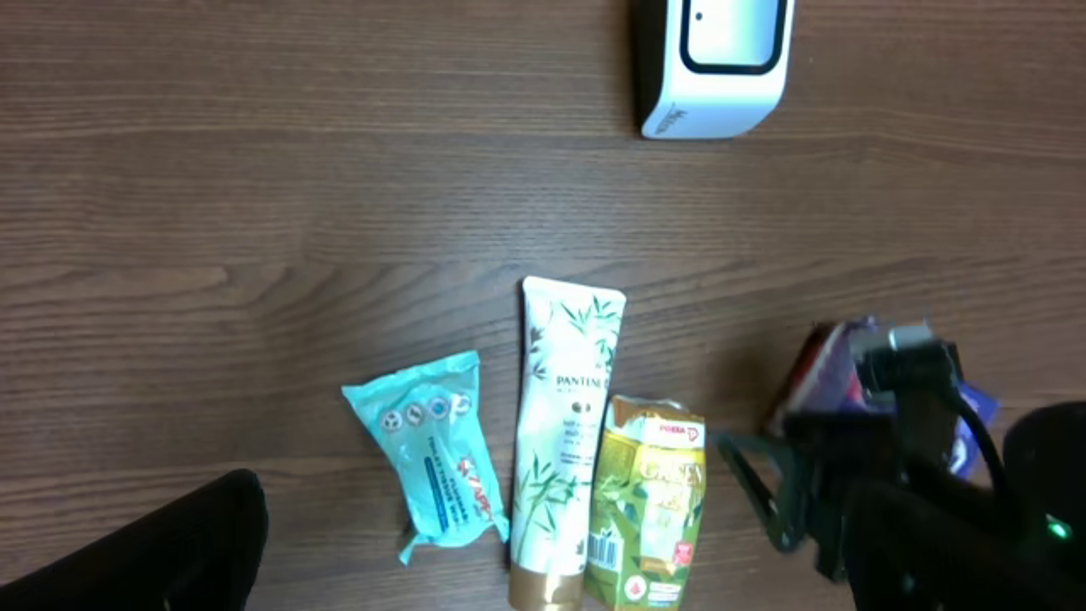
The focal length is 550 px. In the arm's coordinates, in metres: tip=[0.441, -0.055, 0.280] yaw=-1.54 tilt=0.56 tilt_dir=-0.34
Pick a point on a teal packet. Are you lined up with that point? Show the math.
Teal packet: pixel (416, 406)
Going straight down, the gripper lands at: (449, 382)
Error right in the image ~ -0.020 m
Error up in the image ~ -0.013 m
Image right, in the arm's axes = (cos(yaw), sin(yaw)) = (cos(-1.54), sin(-1.54)) = (0.031, -1.000)
Image up, in the arm's axes = (-sin(yaw), cos(yaw)) = (1.000, 0.031)
Move = error right * image right + error up * image up = -0.020 * (0.031, -1.000) + (-0.013) * (1.000, 0.031) = (-0.014, 0.020) m
Goal = tip + move = (0.441, -0.055) + (-0.014, 0.020) = (0.427, -0.035) m
Distance to move = sqrt((-0.014)**2 + 0.020**2) = 0.024 m
Lined up (within 0.02 m)? 0.024 >= 0.02, so no
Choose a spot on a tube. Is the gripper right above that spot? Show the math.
Tube: pixel (570, 311)
Going straight down, the gripper lands at: (449, 382)
Error right in the image ~ 0.081 m
Error up in the image ~ 0.049 m
Image right, in the arm's axes = (cos(yaw), sin(yaw)) = (cos(-1.54), sin(-1.54)) = (0.031, -1.000)
Image up, in the arm's axes = (-sin(yaw), cos(yaw)) = (1.000, 0.031)
Move = error right * image right + error up * image up = 0.081 * (0.031, -1.000) + 0.049 * (1.000, 0.031) = (0.052, -0.079) m
Goal = tip + move = (0.441, -0.055) + (0.052, -0.079) = (0.493, -0.134) m
Distance to move = sqrt(0.052**2 + (-0.079)**2) = 0.095 m
Lined up (within 0.02 m)? 0.095 >= 0.02, so no
